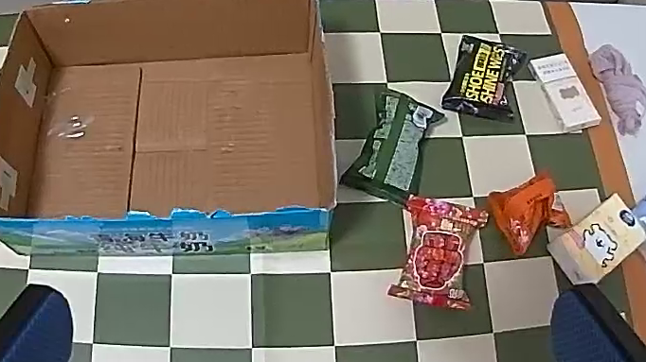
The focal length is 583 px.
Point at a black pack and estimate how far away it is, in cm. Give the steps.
Pixel: (485, 78)
Edges: (453, 71), (512, 86)
Size in pixels = √((512 - 453)² + (86 - 71)²) = 61 px
Real size ≈ 7.3 cm
Depth = focal length × real size / size in pixels = 583 × 7.3 / 61 = 69.8 cm
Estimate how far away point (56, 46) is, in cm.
64.0
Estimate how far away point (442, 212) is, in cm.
56.8
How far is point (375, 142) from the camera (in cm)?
60.8
